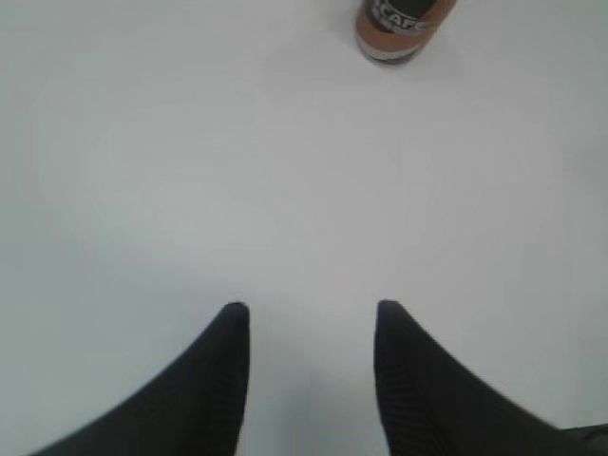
Operator: Sideways move to line up with the coffee bottle, please. Tell me briefly.
Robot: 59 mm to the right, roughly.
Operator: Estimate how far from the lens the coffee bottle is. Tell me briefly.
Robot: 324 mm, roughly.
Operator: For the gripper to line up with the coffee bottle, what vertical move in the gripper's frame is needed? Tell me briefly.
Robot: Nudge it 75 mm up.
